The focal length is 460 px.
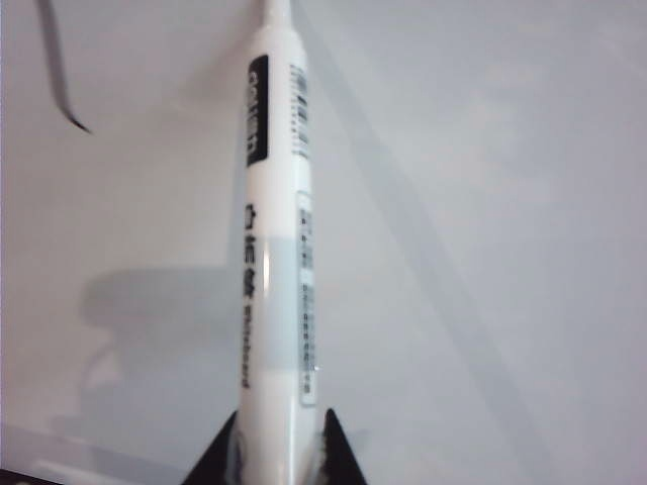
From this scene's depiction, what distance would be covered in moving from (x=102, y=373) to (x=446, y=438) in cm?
21.2

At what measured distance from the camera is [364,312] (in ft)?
0.88

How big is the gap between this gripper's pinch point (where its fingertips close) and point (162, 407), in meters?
0.23

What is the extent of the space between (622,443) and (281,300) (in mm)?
282

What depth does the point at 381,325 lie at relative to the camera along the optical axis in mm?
268

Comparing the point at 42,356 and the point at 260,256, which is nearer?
the point at 260,256

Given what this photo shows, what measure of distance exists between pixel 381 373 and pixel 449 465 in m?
0.07

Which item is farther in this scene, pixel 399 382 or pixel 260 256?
pixel 399 382

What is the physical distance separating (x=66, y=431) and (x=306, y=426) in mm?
306

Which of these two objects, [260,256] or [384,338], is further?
[384,338]

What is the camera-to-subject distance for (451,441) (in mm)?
272

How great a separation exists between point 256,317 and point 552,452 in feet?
0.84

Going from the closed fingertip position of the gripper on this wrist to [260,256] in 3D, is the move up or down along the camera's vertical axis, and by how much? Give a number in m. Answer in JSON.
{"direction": "up", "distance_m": 0.034}

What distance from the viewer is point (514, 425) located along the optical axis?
27.2 centimetres

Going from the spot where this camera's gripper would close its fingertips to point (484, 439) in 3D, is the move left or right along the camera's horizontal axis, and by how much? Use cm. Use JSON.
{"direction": "right", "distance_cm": 10.1}

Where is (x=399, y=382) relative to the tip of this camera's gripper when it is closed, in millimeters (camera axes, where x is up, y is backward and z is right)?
(-46, -174, 50)

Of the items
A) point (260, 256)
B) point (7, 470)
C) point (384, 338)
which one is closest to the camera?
point (260, 256)

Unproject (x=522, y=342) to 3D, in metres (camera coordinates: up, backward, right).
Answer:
(-0.060, -0.273, 0.114)

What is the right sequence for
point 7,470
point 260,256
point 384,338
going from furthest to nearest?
point 7,470 > point 384,338 > point 260,256

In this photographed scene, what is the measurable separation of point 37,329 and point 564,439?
12.56 inches

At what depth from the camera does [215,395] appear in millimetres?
278

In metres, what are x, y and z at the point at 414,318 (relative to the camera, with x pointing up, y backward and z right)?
(-0.045, -0.269, 0.050)

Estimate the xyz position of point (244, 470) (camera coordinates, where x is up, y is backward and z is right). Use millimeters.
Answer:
(-41, -82, -15)

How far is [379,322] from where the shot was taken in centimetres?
26.8

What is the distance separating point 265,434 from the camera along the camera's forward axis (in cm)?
8.5

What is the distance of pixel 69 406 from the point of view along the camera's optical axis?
0.30m

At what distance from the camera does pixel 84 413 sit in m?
0.30
